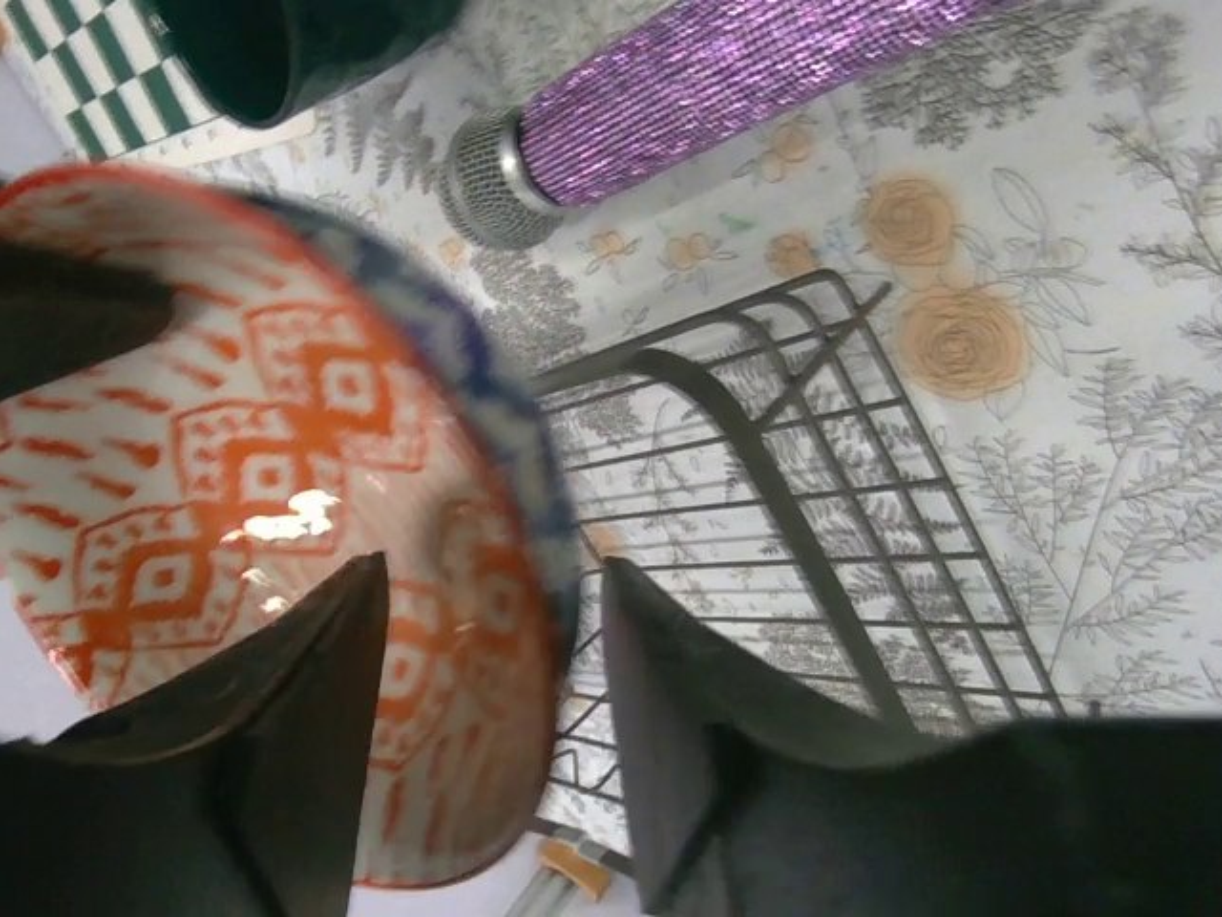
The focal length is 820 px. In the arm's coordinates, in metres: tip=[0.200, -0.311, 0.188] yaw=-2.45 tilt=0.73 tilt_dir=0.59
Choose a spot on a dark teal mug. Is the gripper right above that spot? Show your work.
Dark teal mug: at (342, 39)
Spot straight below the gripper: (494, 570)
Offset right in the picture ≈ -0.162 m
Offset up in the picture ≈ 0.027 m
Picture right, in the arm's axes = (cos(yaw), sin(yaw)) = (cos(-2.45), sin(-2.45)) = (-0.770, -0.638)
Picture up, in the arm's axes = (-sin(yaw), cos(yaw)) = (0.638, -0.770)
Move = offset right × picture right + offset up × picture up = -0.162 × (-0.770, -0.638) + 0.027 × (0.638, -0.770) = (0.142, 0.083) m
Target = tip + move = (0.200, -0.311) + (0.142, 0.083) = (0.342, -0.228) m
Distance to move = √(0.142² + 0.083²) = 0.164 m
Lined up (within 0.02 m)? 0.164 ≥ 0.02, so no
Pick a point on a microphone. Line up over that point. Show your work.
Microphone: at (724, 62)
Spot straight below the gripper: (494, 570)
Offset right in the picture ≈ -0.044 m, after correcting for the viewing angle (in raw pixels, the point is right of the landing spot)
Offset up in the picture ≈ 0.041 m
Picture right, in the arm's axes = (cos(yaw), sin(yaw)) = (cos(-2.45), sin(-2.45)) = (-0.770, -0.638)
Picture up, in the arm's axes = (-sin(yaw), cos(yaw)) = (0.638, -0.770)
Move = offset right × picture right + offset up × picture up = -0.044 × (-0.770, -0.638) + 0.041 × (0.638, -0.770) = (0.060, -0.003) m
Target = tip + move = (0.200, -0.311) + (0.060, -0.003) = (0.260, -0.314) m
Distance to move = √(0.060² + (-0.003)²) = 0.060 m
Already lined up (within 0.02 m)? 0.060 ≥ 0.02, so no
